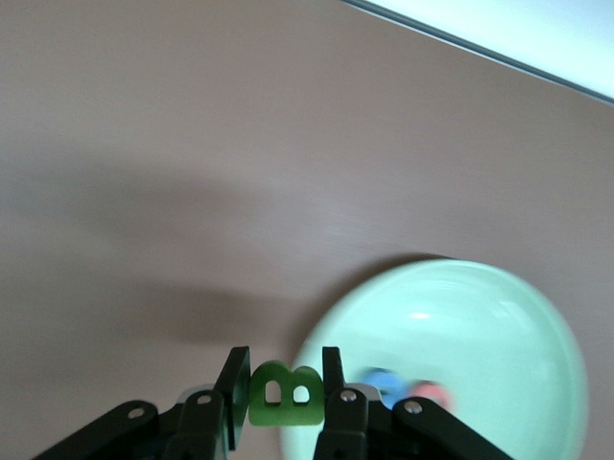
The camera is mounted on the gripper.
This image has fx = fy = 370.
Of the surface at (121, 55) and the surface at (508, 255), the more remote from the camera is the surface at (508, 255).
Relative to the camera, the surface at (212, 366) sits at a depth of twenty-three centimetres.
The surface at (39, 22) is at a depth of twenty-one centimetres.
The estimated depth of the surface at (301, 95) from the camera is twenty-four centimetres.
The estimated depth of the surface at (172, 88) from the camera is twenty-two centimetres.
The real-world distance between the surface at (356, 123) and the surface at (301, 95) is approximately four centimetres.
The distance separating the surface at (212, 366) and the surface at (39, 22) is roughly twenty-two centimetres.
